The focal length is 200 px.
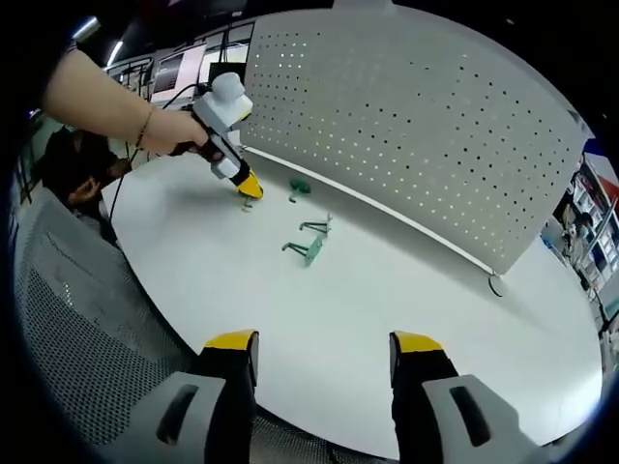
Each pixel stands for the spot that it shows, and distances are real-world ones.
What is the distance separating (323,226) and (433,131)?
0.774 feet

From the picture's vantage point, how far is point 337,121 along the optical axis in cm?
33.1

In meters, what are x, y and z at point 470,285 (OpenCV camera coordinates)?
(0.257, 0.084, 0.276)

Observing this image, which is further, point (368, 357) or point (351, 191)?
point (351, 191)

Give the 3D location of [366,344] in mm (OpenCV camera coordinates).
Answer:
(46, 111, 187)

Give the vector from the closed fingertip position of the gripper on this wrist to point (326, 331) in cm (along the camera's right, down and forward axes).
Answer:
(-0.6, 4.0, 6.4)

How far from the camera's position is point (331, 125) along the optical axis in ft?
1.117

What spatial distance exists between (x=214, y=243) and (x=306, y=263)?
0.412 ft

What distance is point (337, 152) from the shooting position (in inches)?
14.44

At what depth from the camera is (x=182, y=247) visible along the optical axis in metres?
0.225

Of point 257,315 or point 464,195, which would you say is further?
point 464,195

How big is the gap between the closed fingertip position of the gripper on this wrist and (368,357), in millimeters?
90

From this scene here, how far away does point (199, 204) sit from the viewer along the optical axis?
294mm

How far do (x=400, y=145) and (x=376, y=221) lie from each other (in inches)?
5.53

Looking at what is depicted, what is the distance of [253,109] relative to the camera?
15.83 inches

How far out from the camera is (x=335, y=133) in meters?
0.347

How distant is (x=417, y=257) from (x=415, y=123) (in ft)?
0.716

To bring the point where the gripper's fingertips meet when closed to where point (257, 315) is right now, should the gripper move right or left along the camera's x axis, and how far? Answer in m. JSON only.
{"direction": "left", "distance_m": 0.075}

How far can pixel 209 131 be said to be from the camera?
0.214 meters

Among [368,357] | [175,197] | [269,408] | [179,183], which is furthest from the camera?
[179,183]

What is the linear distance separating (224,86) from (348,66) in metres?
0.212

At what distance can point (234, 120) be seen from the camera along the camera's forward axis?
0.219 meters

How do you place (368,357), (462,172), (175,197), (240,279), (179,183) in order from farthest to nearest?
1. (179,183)
2. (175,197)
3. (462,172)
4. (240,279)
5. (368,357)

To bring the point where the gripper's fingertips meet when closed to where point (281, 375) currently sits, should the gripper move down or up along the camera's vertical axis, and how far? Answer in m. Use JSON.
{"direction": "down", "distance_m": 0.069}

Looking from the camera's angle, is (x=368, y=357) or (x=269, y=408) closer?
(x=269, y=408)

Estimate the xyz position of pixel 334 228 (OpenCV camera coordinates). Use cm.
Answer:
(2.0, -1.3, 31.2)

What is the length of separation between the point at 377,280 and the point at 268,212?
191 millimetres
